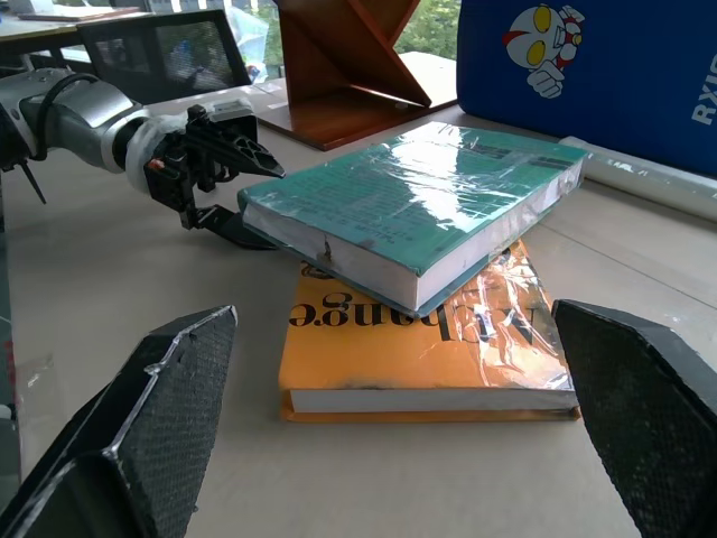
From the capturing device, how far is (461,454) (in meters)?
0.218

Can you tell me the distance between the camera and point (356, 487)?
20.5cm

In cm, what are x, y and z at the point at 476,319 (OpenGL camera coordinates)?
(6.9, -2.8, -24.8)

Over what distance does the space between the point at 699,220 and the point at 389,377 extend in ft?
1.091

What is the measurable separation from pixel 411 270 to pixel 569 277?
162 millimetres

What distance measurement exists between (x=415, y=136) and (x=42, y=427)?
0.356 metres

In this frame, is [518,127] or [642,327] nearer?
[642,327]

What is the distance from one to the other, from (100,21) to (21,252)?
92.4cm

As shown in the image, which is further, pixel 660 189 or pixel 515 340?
pixel 660 189

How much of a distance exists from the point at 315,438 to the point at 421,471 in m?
0.055

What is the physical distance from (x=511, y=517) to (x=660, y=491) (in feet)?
0.492

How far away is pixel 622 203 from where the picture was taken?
0.401 metres

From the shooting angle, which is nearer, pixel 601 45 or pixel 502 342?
pixel 502 342

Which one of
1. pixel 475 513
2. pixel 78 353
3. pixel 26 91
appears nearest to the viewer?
pixel 475 513

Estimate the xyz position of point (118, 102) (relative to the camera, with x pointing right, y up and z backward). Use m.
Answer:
(-0.187, 0.133, -0.351)

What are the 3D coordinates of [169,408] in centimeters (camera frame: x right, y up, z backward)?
(-2.9, -2.2, -6.9)

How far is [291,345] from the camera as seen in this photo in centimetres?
23.4

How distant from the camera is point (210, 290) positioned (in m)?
0.327

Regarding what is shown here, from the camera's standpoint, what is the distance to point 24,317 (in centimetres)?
31.2

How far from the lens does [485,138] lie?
0.402 m

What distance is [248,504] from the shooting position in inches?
7.84

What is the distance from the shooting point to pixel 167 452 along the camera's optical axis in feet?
0.222

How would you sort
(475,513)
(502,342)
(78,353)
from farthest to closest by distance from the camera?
(78,353), (502,342), (475,513)
